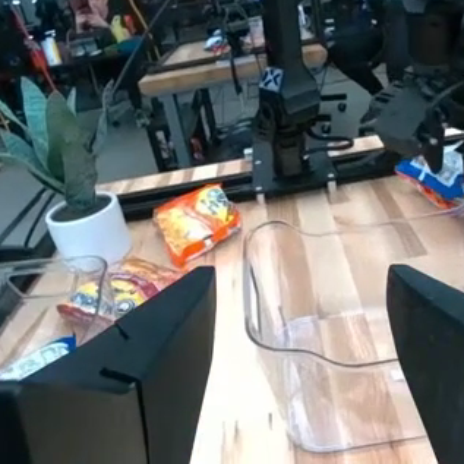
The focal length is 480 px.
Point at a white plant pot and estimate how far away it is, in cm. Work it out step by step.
Position in the image: (91, 236)
Opposite edges: (54, 243), (124, 220)
Size in pixels = √((124 − 54)² + (243 − 220)²) = 74 px
True size ≈ 9.5 cm
Depth = focal length × true size ÷ size in pixels = 480 × 9.5 ÷ 74 = 61.6 cm
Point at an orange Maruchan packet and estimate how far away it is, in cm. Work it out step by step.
Position in the image: (198, 221)
Opposite edges: (165, 240), (228, 200)
Size in pixels = √((228 − 165)² + (240 − 200)²) = 75 px
True size ≈ 10.9 cm
Depth = focal length × true size ÷ size in pixels = 480 × 10.9 ÷ 75 = 69.8 cm
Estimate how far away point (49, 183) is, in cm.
61.2
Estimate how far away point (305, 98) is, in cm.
65.3
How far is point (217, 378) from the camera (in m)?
0.429
